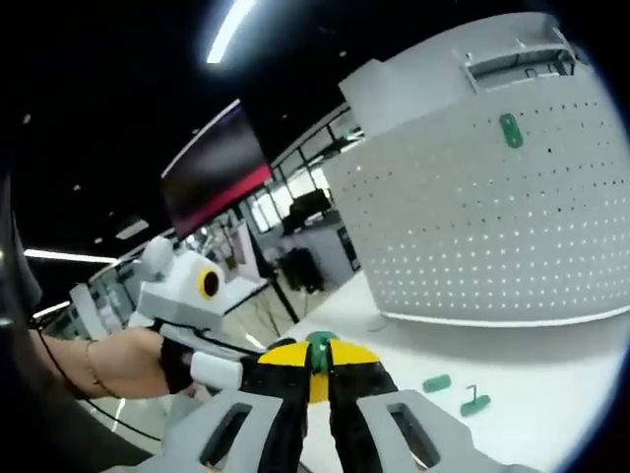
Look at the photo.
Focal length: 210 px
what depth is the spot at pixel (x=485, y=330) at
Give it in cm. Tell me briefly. Approximately 26.4 cm.
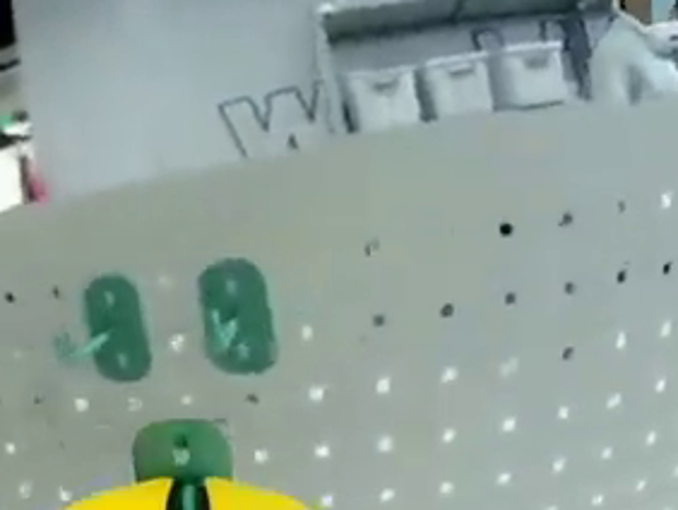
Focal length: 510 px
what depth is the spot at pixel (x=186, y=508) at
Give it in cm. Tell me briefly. Approximately 9.8 cm.
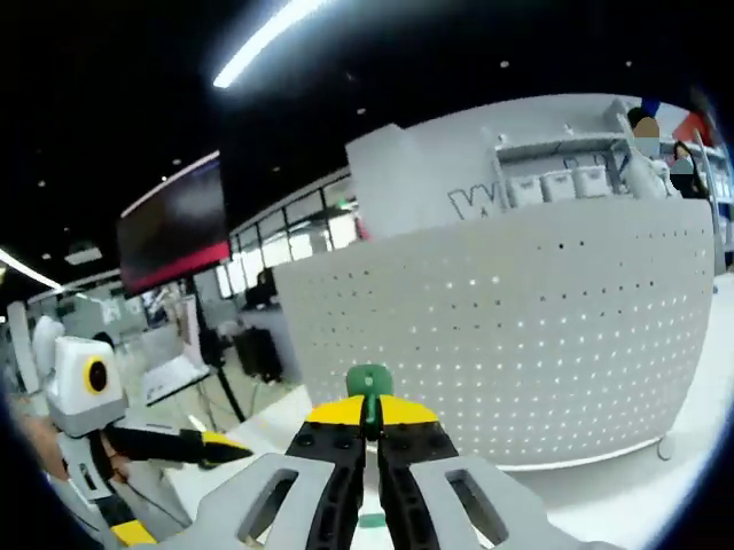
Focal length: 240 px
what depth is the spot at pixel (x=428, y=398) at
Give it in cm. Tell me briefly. Approximately 30.2 cm.
